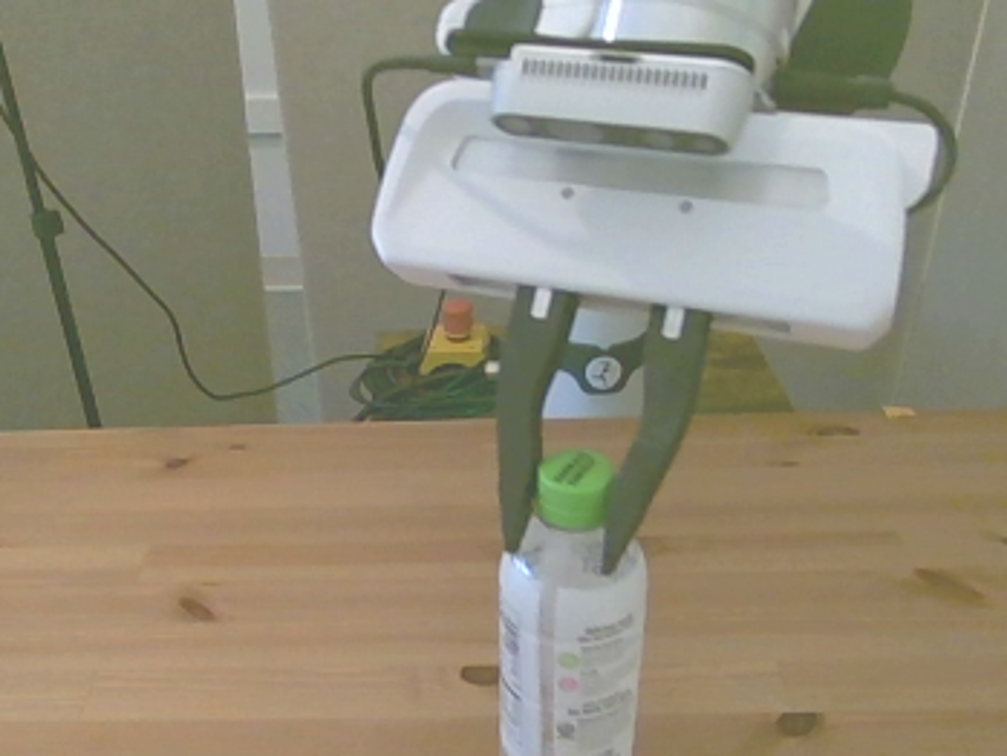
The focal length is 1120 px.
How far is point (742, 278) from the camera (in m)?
0.40
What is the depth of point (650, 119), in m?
0.41
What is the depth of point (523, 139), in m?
0.43
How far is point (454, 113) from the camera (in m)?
0.44
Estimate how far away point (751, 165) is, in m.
0.40
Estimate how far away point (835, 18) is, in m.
0.49
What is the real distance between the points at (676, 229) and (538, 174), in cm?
5.8
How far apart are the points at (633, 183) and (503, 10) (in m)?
0.08
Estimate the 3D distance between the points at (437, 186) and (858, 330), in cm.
16.7
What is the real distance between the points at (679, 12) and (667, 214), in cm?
6.8
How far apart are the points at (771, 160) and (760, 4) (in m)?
0.06
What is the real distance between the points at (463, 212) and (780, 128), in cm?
11.9
